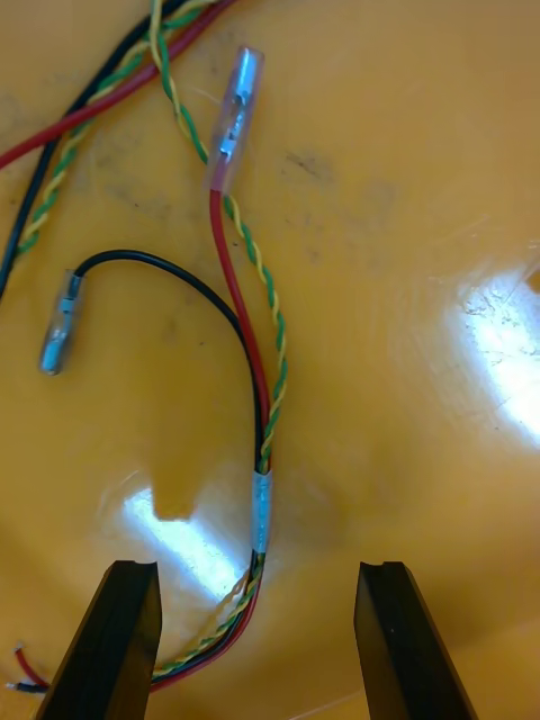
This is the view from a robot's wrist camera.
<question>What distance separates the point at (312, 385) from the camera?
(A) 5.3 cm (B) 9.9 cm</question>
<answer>B</answer>
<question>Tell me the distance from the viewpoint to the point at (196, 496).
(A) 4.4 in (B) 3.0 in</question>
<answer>A</answer>
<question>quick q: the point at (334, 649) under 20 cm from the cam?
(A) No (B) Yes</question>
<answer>B</answer>
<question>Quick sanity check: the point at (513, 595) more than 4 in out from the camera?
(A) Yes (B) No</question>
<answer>A</answer>
